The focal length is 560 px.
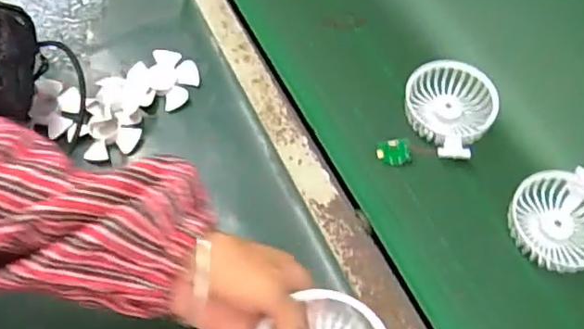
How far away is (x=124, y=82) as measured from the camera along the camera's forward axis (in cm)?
58.3

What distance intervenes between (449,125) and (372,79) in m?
0.093

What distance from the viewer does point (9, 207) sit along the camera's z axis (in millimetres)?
318

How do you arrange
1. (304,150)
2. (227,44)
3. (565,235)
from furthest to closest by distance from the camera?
(227,44), (304,150), (565,235)

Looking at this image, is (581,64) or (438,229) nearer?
(438,229)

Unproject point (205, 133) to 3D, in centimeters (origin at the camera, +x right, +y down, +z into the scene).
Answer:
(-8.6, -3.0, 56.2)

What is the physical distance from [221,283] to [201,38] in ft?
1.120

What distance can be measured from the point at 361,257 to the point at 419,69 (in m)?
0.199

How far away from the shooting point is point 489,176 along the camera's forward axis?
1.747 feet

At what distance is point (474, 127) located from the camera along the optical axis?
0.550m

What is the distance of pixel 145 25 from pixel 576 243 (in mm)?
487

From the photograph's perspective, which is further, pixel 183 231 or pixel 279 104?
pixel 279 104

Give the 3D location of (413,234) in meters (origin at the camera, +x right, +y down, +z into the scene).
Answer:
(0.113, 0.065, 0.520)

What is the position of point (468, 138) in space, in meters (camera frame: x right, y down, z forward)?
(0.171, -0.025, 0.544)

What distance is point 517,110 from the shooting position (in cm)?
69.4

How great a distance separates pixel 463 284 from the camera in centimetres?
49.7

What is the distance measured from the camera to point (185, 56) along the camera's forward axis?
59.6 centimetres

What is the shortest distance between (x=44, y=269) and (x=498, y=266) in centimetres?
37.1

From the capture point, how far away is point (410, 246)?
51.7 centimetres

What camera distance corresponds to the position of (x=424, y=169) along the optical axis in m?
0.541

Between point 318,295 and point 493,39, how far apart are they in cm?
44.5

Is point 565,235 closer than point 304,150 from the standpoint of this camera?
Yes

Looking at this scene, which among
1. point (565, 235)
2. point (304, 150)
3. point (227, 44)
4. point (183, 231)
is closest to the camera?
point (183, 231)
